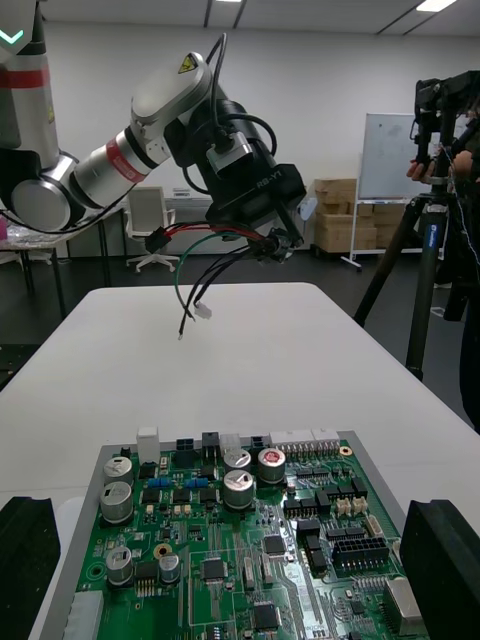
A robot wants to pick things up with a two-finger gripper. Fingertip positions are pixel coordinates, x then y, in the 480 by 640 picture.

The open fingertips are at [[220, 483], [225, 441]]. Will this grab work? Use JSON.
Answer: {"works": false, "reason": "misses"}

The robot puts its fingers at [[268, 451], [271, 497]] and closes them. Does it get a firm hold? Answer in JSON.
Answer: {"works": true}

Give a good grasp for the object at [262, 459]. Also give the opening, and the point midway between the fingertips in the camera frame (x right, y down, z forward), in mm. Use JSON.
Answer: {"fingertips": [[275, 447], [280, 504]], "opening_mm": 51, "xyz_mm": [28, 99, 254]}

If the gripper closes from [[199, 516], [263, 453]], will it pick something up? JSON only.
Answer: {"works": false, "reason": "blocked"}

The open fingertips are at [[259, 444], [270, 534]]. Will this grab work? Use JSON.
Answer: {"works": false, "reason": "slips"}

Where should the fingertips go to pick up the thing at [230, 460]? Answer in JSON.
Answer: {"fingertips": [[237, 534], [238, 444]]}

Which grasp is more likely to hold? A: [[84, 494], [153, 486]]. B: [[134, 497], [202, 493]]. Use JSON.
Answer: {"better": "A", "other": "finger_hits_object"}

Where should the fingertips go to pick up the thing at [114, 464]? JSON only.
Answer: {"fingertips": [[85, 499], [153, 491]]}

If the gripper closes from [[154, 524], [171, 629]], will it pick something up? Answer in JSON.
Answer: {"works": true}

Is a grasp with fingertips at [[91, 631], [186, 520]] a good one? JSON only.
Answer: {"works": false, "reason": "slips"}

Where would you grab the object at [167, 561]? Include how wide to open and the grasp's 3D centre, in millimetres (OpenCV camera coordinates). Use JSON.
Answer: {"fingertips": [[63, 579], [222, 562]], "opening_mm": 78, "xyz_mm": [-44, 124, 193]}

